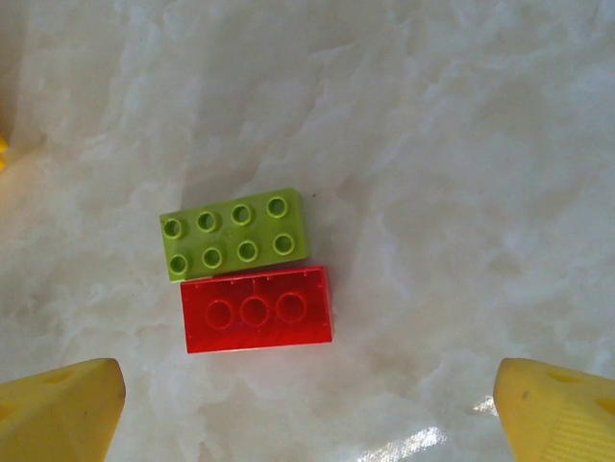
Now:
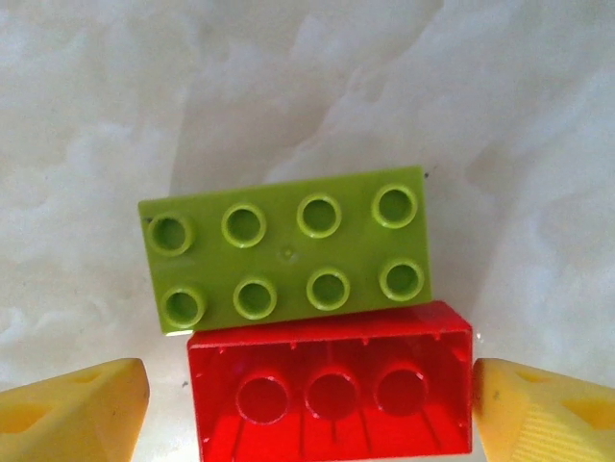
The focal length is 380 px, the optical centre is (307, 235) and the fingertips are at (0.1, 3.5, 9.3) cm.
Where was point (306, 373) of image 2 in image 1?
[240, 299]
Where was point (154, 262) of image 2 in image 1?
[165, 243]
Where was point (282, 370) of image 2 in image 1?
[228, 297]
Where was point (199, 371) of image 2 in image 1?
[186, 297]
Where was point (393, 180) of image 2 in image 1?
[276, 194]
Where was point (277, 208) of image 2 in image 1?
[221, 212]
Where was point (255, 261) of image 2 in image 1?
[212, 239]
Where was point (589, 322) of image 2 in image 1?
[425, 277]
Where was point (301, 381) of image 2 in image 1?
[238, 303]
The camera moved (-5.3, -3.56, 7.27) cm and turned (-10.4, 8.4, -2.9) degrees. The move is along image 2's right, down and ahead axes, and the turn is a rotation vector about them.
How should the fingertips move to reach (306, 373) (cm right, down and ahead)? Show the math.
In image 1: (240, 299)
Lens distortion: small
With the camera's turn undone = (240, 299) rotated by (10.4, -8.4, 2.9) degrees = (180, 225)
Shift in y = 225 - 373 = -148 px
Pixels from centre = 225 - 235 = -10 px
Depth = (focal length × move down - pixels from centre × move ahead) / shift = (380 × (-3.56) - (-10) × 7.27) / (-148) = (-1352.8 - (-72.7)) / (-148) = -1280.1 / (-148) = 8.6 cm
Right of the camera = (x - centre x) × depth / focal length = (306 - 307) × 8.6 / 380 = 0.0 cm
Down from the camera = (y - centre y) × depth / focal length = (373 - 235) × 8.6 / 380 = 3.1 cm
From the fingertips = (right, down, depth) - fingertips = (0.0, 3.1, 8.6) - (0.1, 3.5, 9.3) = (-0.1, -0.4, -0.7) cm
If I closed now, would that point be between the fingertips? yes
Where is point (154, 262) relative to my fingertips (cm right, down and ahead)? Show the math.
In image 1: (165, 243)
Lens distortion: small
With the camera's turn undone = (165, 243) rotated by (10.4, -8.4, 2.9) degrees = (96, 162)
Shift in y = 162 - 262 = -100 px
Pixels from centre = 162 - 235 = -73 px
Depth = (focal length × move down - pixels from centre × move ahead) / shift = (380 × (-3.56) - (-73) × 7.27) / (-100) = (-1352.8 - (-530.71)) / (-100) = -822.09 / (-100) = 8.2 cm
Right of the camera = (x - centre x) × depth / focal length = (154 - 307) × 8.2 / 380 = -3.3 cm
Down from the camera = (y - centre y) × depth / focal length = (262 - 235) × 8.2 / 380 = 0.6 cm
From the fingertips = (right, down, depth) - fingertips = (-3.3, 0.6, 8.2) - (0.1, 3.5, 9.3) = (-3.4, -2.9, -1.1) cm
If I closed now, would that point be between the fingertips? no
